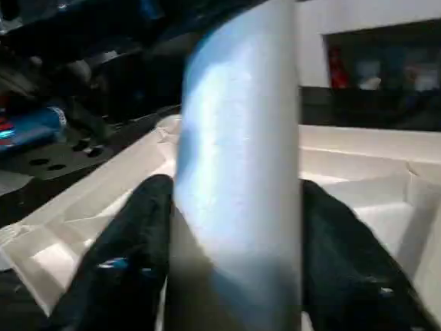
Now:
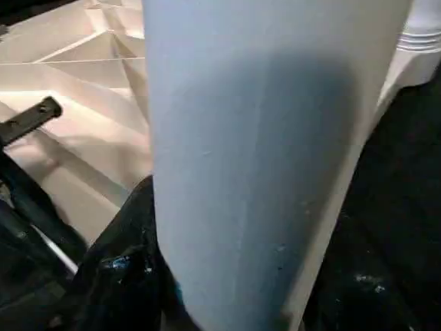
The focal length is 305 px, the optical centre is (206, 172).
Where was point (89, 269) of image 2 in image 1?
on the gripper
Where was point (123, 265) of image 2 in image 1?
on the gripper
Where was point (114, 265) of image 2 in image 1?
on the gripper
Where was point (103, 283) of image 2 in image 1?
on the gripper
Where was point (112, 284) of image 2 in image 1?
on the gripper
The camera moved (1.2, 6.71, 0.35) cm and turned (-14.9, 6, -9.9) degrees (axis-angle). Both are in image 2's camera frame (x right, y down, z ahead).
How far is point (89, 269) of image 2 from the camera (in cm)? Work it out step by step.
Same point in image 1: it moves with the camera, so can't triangulate
Depth by eye ≈ 6.4 cm
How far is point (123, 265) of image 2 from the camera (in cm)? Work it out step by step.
Same point in image 1: it moves with the camera, so can't triangulate
Depth by eye ≈ 6.4 cm
